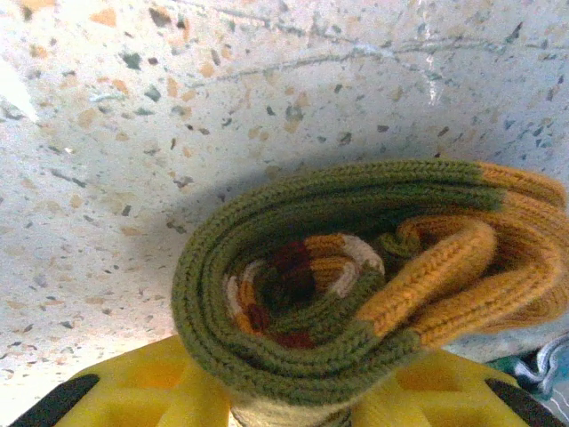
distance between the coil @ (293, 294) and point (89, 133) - 5.5 centimeters
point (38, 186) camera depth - 6.6 centimeters
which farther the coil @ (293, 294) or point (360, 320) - the coil @ (293, 294)
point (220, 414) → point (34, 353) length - 6.6 centimeters
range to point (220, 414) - 6.5 centimeters
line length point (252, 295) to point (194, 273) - 1.4 centimeters
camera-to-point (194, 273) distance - 7.1 centimeters
